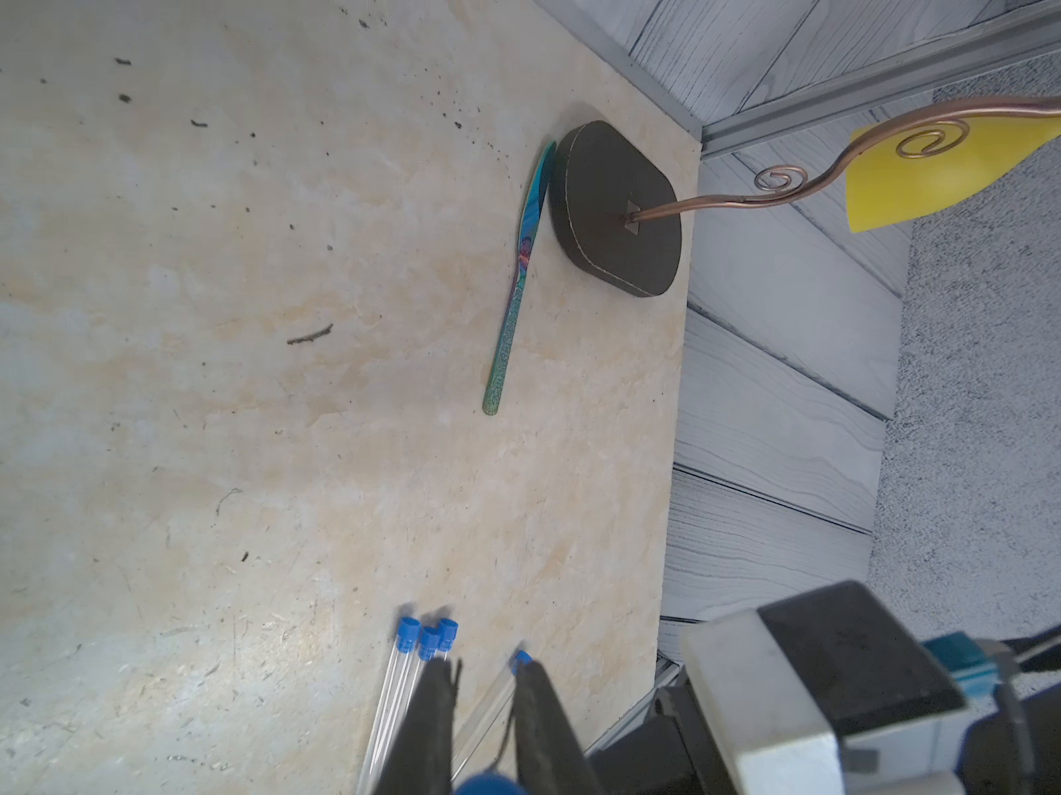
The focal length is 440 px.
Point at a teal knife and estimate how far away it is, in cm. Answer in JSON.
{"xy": [533, 205], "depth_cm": 37.1}
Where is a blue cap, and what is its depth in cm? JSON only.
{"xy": [410, 627], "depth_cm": 32.5}
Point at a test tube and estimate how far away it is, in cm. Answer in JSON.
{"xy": [480, 721], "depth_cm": 40.3}
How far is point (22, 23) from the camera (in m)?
0.173
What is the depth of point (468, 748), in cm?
39.7
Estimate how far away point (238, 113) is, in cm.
22.4
